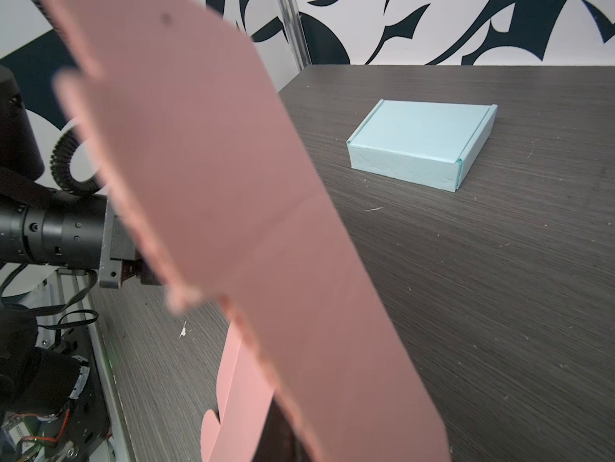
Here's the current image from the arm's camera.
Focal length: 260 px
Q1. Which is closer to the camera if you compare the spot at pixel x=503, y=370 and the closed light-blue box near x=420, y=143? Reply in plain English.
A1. Weighing the spot at pixel x=503, y=370 against the closed light-blue box near x=420, y=143 for camera distance, the nearer is the spot at pixel x=503, y=370.

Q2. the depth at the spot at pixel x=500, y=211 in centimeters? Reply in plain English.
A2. From the lens, the spot at pixel x=500, y=211 is about 29.2 cm away.

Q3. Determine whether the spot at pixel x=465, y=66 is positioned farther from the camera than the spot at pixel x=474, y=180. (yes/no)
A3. Yes.

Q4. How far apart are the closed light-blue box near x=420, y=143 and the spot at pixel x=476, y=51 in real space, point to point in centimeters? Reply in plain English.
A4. The direct distance between the closed light-blue box near x=420, y=143 and the spot at pixel x=476, y=51 works out to 30.0 cm.

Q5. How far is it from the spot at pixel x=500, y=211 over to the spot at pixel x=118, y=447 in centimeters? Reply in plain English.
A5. The real-world distance between the spot at pixel x=500, y=211 and the spot at pixel x=118, y=447 is approximately 48.0 cm.

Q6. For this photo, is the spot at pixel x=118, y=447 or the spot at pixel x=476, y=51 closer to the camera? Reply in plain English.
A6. In the depth comparison of the spot at pixel x=118, y=447 and the spot at pixel x=476, y=51, the closer one is the spot at pixel x=118, y=447.

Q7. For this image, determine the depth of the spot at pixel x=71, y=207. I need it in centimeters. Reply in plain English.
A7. The spot at pixel x=71, y=207 has a depth from the camera of 18.0 cm.

